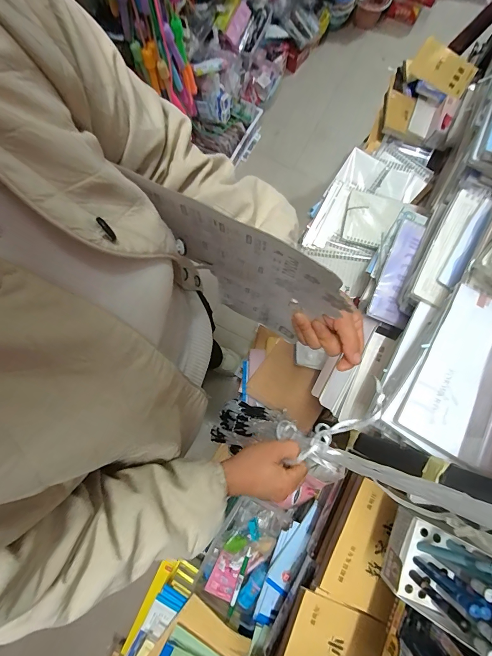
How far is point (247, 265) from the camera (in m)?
0.37
